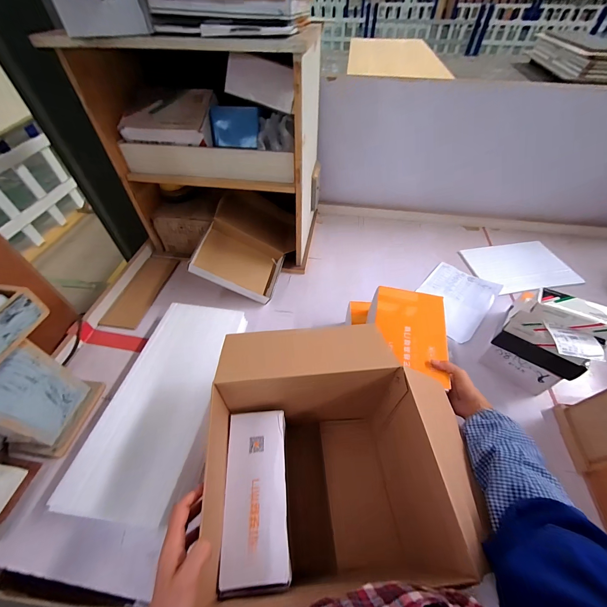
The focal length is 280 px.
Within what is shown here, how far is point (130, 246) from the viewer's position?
3.419 ft

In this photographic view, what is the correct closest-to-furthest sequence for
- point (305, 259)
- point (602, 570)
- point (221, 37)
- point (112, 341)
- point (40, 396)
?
point (602, 570), point (221, 37), point (40, 396), point (112, 341), point (305, 259)

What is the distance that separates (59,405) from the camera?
0.62 metres

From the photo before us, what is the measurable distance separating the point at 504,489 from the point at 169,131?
992 mm

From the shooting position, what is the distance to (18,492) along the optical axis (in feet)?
1.83

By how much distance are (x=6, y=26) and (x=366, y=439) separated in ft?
3.89

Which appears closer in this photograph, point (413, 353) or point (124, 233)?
point (413, 353)

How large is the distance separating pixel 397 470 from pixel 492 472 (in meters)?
0.23

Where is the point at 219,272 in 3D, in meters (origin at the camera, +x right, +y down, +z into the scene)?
(-0.268, -0.100, 0.896)

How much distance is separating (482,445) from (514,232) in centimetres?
105.9

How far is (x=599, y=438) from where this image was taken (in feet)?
1.86

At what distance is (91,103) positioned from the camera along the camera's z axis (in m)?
0.68

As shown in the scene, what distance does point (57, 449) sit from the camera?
61.5cm

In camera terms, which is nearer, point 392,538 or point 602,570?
point 602,570

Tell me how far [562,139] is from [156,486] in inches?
81.32

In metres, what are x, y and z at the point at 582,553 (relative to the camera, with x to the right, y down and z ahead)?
(0.260, 0.233, 0.262)

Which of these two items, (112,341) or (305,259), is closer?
(112,341)

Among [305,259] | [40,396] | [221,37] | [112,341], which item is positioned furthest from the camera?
[305,259]

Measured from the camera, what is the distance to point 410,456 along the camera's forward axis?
0.58 meters

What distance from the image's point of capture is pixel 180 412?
631 mm

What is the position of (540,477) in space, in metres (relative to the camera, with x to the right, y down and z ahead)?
(0.316, 0.232, 0.374)

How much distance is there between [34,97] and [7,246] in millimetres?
382

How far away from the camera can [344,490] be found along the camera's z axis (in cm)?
56.6
